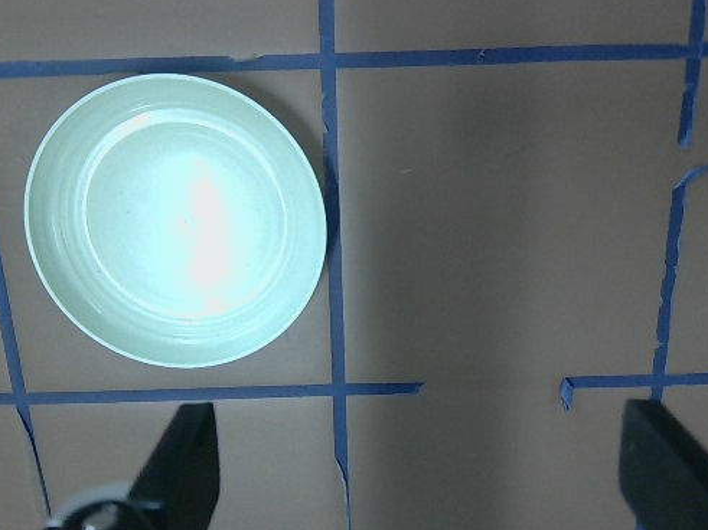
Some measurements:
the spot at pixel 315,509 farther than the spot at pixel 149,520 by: 43.4 cm
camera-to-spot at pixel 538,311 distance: 49.0 cm
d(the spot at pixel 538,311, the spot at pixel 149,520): 41.6 cm
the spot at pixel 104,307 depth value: 47.6 cm
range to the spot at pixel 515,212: 46.8 cm
